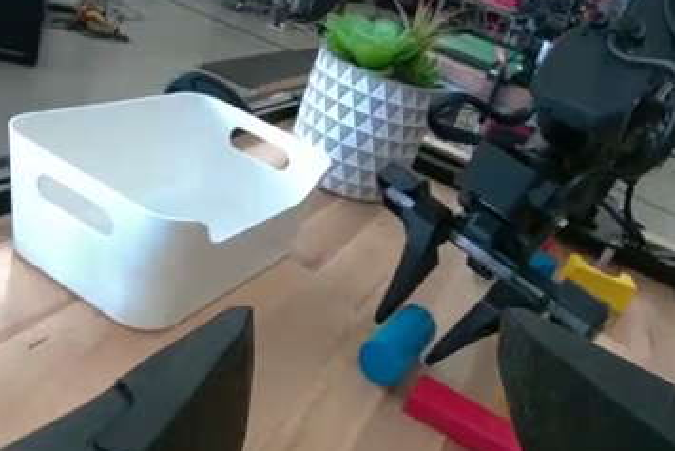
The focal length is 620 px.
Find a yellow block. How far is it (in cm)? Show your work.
Position in the image: (613, 284)
Endpoints: (566, 261), (632, 299)
Apparent span = sqrt((632 - 566)^2 + (299 - 261)^2) = 76 px
Actual span: about 6.9 cm
Depth = focal length * actual span / apparent span = 620 * 6.9 / 76 = 56.3 cm
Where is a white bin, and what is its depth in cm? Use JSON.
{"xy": [156, 217], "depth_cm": 31.5}
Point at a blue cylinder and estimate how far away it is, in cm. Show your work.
Position in the image: (396, 343)
Endpoints: (380, 327), (417, 364)
Apparent span = sqrt((417 - 380)^2 + (364 - 327)^2) = 52 px
Actual span: about 3.3 cm
Depth = focal length * actual span / apparent span = 620 * 3.3 / 52 = 39.3 cm
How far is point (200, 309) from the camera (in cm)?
38.2
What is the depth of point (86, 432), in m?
0.062
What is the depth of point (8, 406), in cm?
28.3
